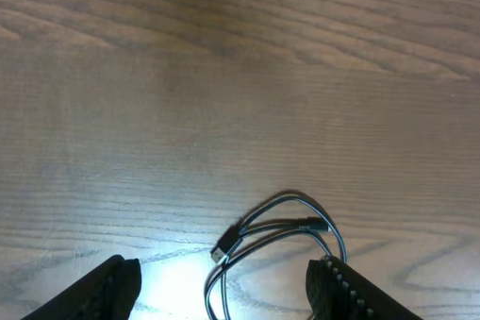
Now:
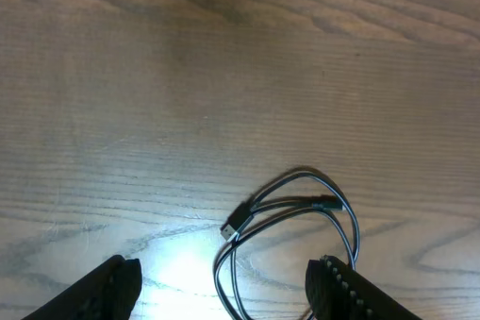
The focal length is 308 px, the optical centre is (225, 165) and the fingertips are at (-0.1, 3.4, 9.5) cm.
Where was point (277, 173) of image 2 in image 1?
[265, 197]
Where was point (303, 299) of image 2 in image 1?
out of view
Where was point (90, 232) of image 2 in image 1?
[82, 258]
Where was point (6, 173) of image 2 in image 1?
[1, 201]
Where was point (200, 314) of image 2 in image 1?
out of view
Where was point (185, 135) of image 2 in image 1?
[175, 162]
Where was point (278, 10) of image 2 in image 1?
[262, 45]
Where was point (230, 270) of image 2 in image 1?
[220, 293]
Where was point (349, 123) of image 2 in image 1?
[332, 147]
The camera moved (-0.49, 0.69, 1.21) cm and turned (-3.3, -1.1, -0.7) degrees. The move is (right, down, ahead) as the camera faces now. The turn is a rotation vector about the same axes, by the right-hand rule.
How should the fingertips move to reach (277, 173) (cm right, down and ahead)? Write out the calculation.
Match in image 1: (265, 197)
Lens distortion: small
With the camera's turn undone = (265, 197) rotated by (3.3, 1.1, 0.7) degrees = (271, 180)
Shift in y = 180 − 173 = 7 px, too small to triangulate
Depth by eye ≈ 28.9 cm
Right of the camera = (x − centre x) × depth / focal length = (277 − 225) × 28.9 / 308 = 4.9 cm
Down from the camera = (y − centre y) × depth / focal length = (173 − 165) × 28.9 / 308 = 0.8 cm
From the fingertips = (right, down, depth) − fingertips = (4.9, 0.8, 28.9) − (-0.1, 3.4, 9.5) = (5.0, -2.6, 19.4) cm
Is that point where the fingertips would close? no
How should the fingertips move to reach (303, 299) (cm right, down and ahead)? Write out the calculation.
Match in image 1: out of view, so can't triangulate
Depth by eye ≈ 31.4 cm
Right of the camera = (x − centre x) × depth / focal length = (303 − 225) × 31.4 / 308 = 8.0 cm
Down from the camera = (y − centre y) × depth / focal length = (299 − 165) × 31.4 / 308 = 13.7 cm
From the fingertips = (right, down, depth) − fingertips = (8.0, 13.7, 31.4) − (-0.1, 3.4, 9.5) = (8.1, 10.3, 21.9) cm
Is that point where the fingertips would close? no
